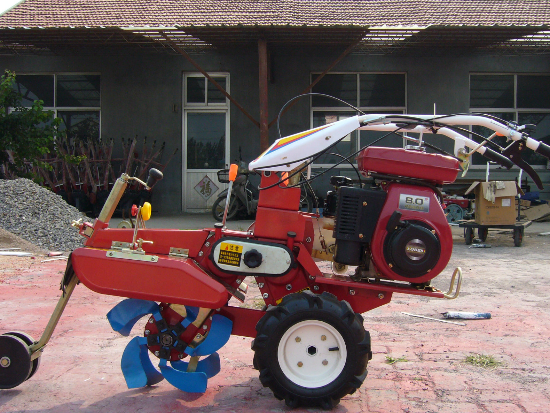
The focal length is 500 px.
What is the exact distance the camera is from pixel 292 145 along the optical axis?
2.86m

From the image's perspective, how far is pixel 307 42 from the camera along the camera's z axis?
37.8 feet

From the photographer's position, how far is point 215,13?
1346cm

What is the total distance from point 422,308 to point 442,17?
10.6 metres

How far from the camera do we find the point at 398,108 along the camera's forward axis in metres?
13.9

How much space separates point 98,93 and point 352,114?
7.08m

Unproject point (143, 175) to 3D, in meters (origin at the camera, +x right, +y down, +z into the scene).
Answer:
(-3.43, -0.82, 13.27)

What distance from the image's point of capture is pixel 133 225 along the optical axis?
3241mm

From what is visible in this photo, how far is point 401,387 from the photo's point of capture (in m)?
3.14

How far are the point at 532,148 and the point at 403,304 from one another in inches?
110

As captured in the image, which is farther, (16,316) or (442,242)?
(16,316)

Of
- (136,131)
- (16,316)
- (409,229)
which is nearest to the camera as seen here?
(409,229)

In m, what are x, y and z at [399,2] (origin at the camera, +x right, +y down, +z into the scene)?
(3.63, -5.92, 14.71)

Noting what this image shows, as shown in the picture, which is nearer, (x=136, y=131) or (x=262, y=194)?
(x=262, y=194)

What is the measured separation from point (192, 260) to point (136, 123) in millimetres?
11657

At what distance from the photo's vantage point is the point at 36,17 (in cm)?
1384

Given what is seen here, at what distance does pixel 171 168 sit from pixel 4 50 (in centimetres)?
538

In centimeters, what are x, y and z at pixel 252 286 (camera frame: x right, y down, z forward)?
(-27, 98, 618)

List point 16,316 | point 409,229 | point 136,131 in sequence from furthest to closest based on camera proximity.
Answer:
point 136,131 > point 16,316 > point 409,229

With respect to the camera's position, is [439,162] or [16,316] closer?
[439,162]

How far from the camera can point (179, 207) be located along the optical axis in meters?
13.8

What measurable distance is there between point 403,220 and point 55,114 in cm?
1345

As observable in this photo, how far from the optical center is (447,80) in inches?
540
